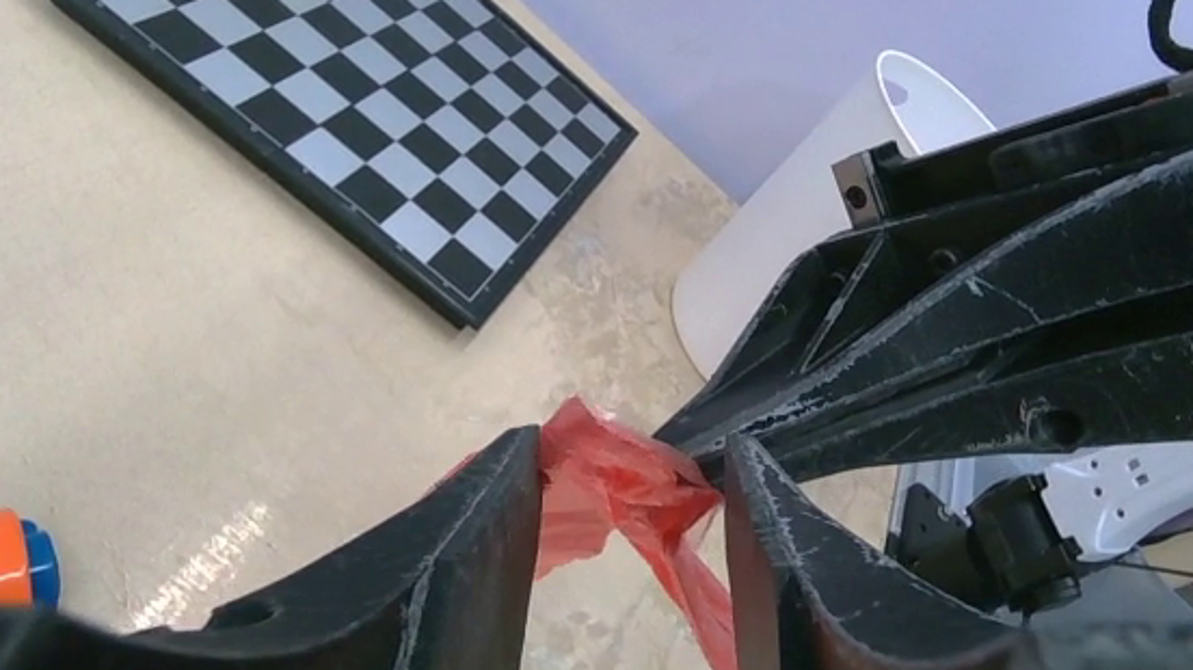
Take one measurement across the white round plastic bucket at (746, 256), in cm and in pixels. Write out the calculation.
True size ≈ 28.1 cm
Edges: (674, 319), (946, 82)
Size in the image = √((946 - 674)² + (319 - 82)²) = 361 px
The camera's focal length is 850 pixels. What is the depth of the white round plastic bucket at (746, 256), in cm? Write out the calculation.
Depth = focal length · true size / size in the image = 850 · 28.1 / 361 = 66.2 cm
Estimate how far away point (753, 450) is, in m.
0.134
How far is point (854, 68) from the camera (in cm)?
78.0
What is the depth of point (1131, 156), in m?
0.156
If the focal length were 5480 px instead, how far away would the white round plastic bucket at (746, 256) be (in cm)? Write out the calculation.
Depth = focal length · true size / size in the image = 5480 · 28.1 / 361 = 426.6 cm
